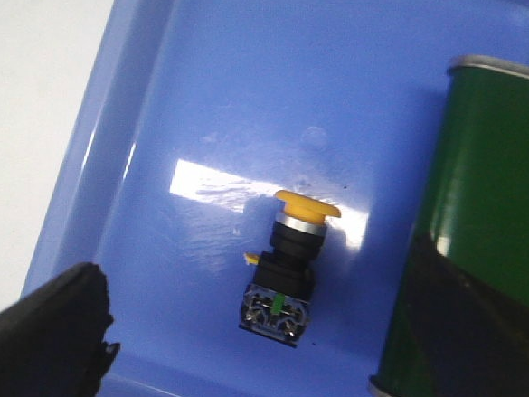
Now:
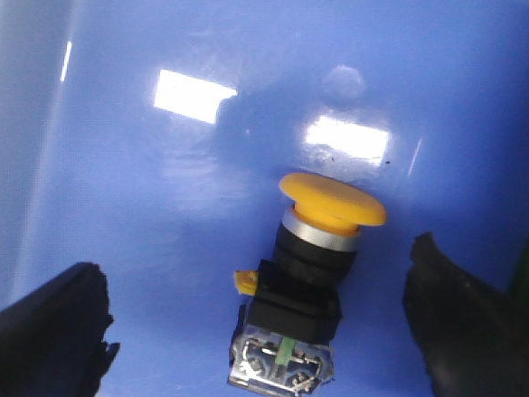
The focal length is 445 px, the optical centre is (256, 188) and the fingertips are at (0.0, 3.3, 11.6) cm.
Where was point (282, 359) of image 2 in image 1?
[275, 311]
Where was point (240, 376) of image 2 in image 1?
[247, 323]
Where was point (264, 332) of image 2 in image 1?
[264, 289]
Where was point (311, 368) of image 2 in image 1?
[295, 317]
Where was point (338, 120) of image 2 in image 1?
[312, 161]
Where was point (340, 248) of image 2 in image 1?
[312, 232]
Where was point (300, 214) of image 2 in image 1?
[287, 212]
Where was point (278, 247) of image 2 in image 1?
[273, 235]
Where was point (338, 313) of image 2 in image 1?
[312, 279]
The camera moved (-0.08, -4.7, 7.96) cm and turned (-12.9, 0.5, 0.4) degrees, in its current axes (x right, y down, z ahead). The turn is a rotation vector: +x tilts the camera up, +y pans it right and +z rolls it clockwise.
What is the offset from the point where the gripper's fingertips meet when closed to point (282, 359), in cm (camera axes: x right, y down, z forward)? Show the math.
Same point in image 1: (275, 311)
Lens distortion: small
Without the rotation = (275, 311) rotated by (12.9, -0.5, -0.4) degrees = (271, 208)
Shift in y = 208 - 359 = -151 px
Pixels from centre = 208 - 188 = 20 px
Depth = (focal length * move down - pixels from centre * move ahead) / shift = (445 * (-4.7) - 20 * 7.96) / (-151) = (-2091.5 - 159.2) / (-151) = -2250.7 / (-151) = 14.9 cm
Right of the camera = (x - centre x) * depth / focal length = (282 - 256) * 14.9 / 445 = 0.9 cm
Down from the camera = (y - centre y) * depth / focal length = (359 - 188) * 14.9 / 445 = 5.7 cm
From the fingertips = (right, down, depth) - fingertips = (0.9, 5.7, 14.9) - (0.0, 3.3, 11.6) = (0.9, 2.4, 3.3) cm
Would closing now pinch that exact spot? no
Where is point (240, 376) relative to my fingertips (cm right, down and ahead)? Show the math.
Same point in image 1: (247, 323)
Lens distortion: small
Without the rotation = (247, 323) rotated by (12.9, -0.5, -0.4) degrees = (244, 219)
Shift in y = 219 - 376 = -157 px
Pixels from centre = 219 - 188 = 31 px
Depth = (focal length * move down - pixels from centre * move ahead) / shift = (445 * (-4.7) - 31 * 7.96) / (-157) = (-2091.5 - 246.76) / (-157) = -2338.26 / (-157) = 14.9 cm
Right of the camera = (x - centre x) * depth / focal length = (240 - 256) * 14.9 / 445 = -0.5 cm
Down from the camera = (y - centre y) * depth / focal length = (376 - 188) * 14.9 / 445 = 6.3 cm
From the fingertips = (right, down, depth) - fingertips = (-0.5, 6.3, 14.9) - (0.0, 3.3, 11.6) = (-0.5, 3.0, 3.3) cm
Would closing now pinch that exact spot? no
